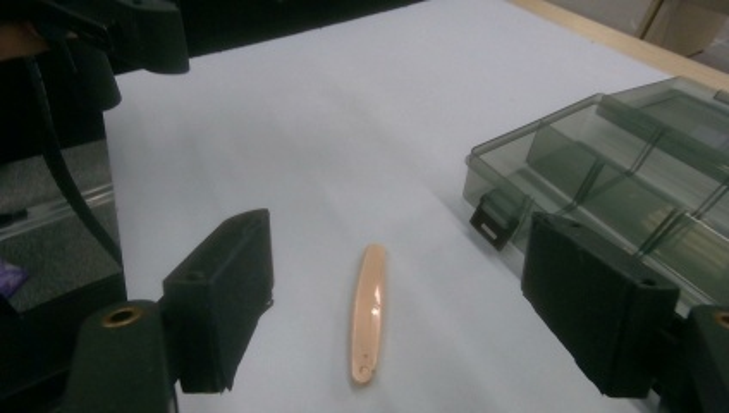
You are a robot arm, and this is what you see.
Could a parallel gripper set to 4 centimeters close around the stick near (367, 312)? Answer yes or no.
Yes.
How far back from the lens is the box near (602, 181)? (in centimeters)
25.1 centimeters.
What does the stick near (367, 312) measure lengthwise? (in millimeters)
80 millimeters.
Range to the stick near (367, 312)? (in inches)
8.0 inches.
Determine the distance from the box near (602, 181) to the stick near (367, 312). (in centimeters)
18.2 centimeters.
